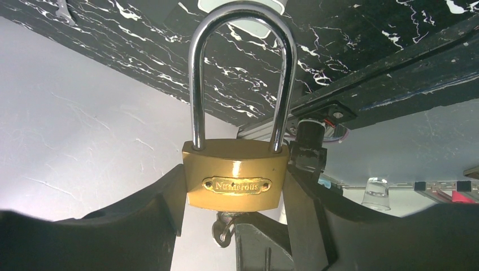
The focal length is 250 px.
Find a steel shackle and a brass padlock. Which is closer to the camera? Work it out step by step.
Steel shackle: pixel (240, 11), depth ≈ 9.6 cm
Brass padlock: pixel (235, 167), depth ≈ 13.0 cm
Depths: 9.6 < 13.0
Closer: steel shackle
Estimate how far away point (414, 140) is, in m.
0.533
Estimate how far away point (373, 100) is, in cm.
44.8
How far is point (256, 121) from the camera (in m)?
0.690
